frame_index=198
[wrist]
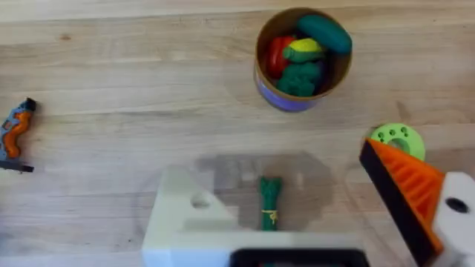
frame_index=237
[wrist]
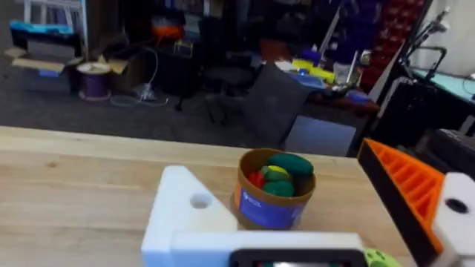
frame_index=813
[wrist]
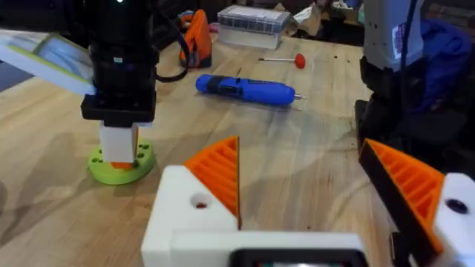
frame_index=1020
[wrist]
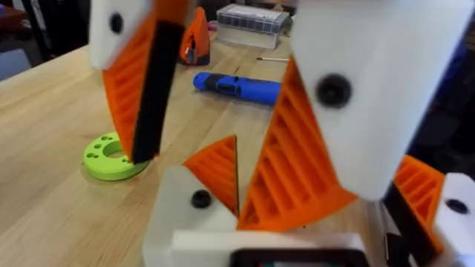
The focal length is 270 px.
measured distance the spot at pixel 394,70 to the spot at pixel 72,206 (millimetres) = 364
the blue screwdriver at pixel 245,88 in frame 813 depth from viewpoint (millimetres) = 539
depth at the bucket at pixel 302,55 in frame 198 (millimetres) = 384
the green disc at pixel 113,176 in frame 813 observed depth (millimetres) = 357
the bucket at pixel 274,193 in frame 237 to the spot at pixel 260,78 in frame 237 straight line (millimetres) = 1218
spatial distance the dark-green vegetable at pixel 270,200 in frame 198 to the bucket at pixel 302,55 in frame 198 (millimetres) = 222
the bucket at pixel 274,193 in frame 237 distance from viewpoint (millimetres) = 444
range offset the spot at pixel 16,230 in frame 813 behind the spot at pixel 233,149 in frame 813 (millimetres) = 133
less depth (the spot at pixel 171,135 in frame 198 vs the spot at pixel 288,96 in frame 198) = spot at pixel 288,96 in frame 198
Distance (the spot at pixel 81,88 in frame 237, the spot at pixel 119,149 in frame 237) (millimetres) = 2546
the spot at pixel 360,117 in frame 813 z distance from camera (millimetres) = 514
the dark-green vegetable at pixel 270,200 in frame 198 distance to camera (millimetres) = 420
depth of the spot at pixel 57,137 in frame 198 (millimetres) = 465
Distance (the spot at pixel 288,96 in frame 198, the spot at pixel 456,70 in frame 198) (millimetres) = 340
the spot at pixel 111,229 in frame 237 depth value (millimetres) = 421
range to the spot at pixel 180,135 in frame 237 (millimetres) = 2433
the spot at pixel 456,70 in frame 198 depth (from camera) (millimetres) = 475
